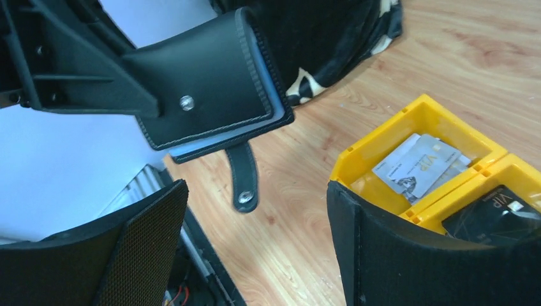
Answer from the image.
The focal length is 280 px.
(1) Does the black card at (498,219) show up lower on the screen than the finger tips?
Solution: Yes
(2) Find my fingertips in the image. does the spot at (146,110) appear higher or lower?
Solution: Higher
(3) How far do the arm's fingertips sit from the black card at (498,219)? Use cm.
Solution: ~31.7 centimeters
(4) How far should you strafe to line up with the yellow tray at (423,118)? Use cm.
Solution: Right: 22.3 centimeters
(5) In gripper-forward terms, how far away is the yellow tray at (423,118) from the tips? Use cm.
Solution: ~20.2 centimeters
